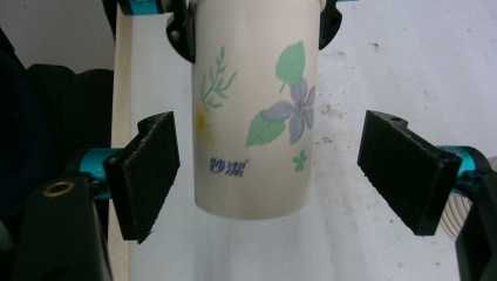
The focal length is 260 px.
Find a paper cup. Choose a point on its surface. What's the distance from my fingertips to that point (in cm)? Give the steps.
Where the fingertips would meet: at (268, 154), depth ~ 11.2 cm
Paper cup: at (252, 110), depth ~ 8.8 cm
Ahead = object depth - fingertip depth = 8.8 - 11.2 = -2.4 cm
Right of the fingertips ~ -0.7 cm
Down from the fingertips ~ -1.7 cm
Total distance = sqrt(ahead**2 + right**2 + down**2) = sqrt((-2.4)**2 + (-0.7)**2 + (-1.7)**2) = 3.0 cm
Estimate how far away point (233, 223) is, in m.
0.18
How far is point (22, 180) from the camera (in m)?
0.24
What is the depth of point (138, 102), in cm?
21.2
